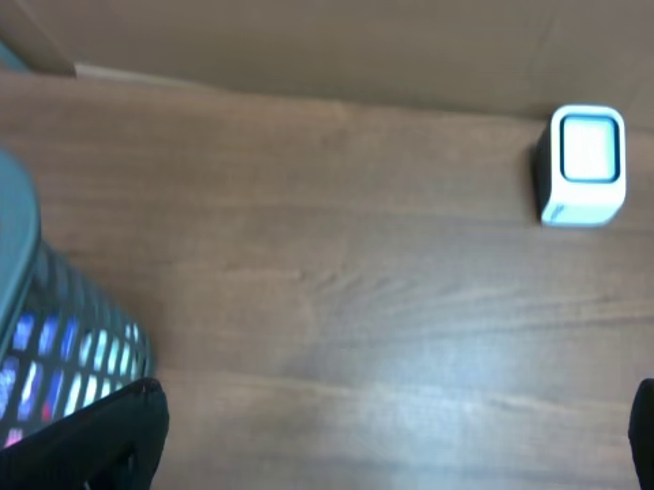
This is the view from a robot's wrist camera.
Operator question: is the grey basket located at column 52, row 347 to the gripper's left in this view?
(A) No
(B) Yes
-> B
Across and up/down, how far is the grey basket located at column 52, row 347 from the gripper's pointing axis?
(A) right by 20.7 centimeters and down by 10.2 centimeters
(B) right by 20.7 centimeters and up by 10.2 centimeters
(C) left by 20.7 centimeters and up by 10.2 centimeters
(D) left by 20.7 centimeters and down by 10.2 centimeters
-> D
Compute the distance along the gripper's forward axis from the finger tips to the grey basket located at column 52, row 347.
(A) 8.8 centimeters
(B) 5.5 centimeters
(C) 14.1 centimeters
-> C
